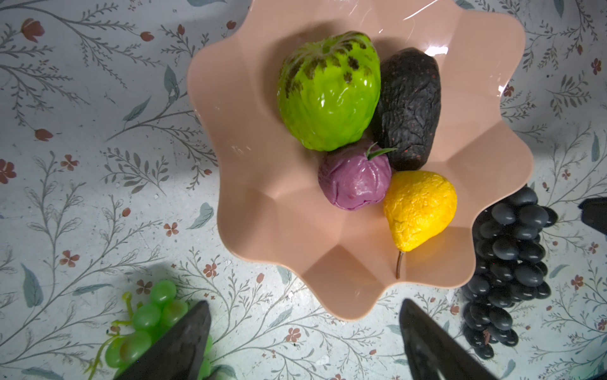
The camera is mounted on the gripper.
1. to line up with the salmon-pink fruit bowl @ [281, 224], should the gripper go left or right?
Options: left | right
left
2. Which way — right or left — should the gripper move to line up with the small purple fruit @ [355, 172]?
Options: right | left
right
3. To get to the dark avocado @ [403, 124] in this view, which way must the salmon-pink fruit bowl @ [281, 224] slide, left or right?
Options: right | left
right
